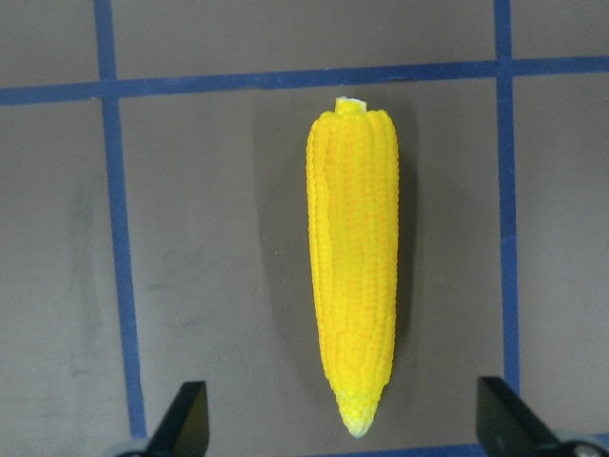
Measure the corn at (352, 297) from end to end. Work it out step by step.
Real size ~ 18.5 cm
Endpoints: (352, 99), (352, 434)
Apparent size = 434 - 99 = 335 px
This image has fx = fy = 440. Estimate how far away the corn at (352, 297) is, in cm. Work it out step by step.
Distance = focal length * real size / apparent size = 440 * 18.5 / 335 = 24.3 cm
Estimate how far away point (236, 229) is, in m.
0.265
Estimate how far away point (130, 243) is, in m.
0.264
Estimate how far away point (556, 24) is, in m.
0.258
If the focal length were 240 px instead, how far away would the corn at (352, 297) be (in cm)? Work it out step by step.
Distance = focal length * real size / apparent size = 240 * 18.5 / 335 = 13.3 cm
